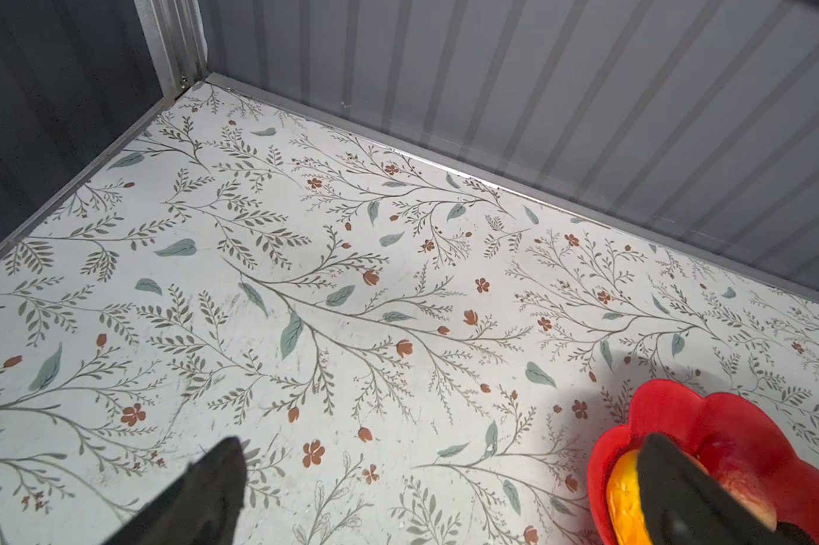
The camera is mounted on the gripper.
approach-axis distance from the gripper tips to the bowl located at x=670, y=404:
0.184 meters
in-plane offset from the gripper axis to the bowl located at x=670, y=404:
right 0.205 meters; down 0.196 meters
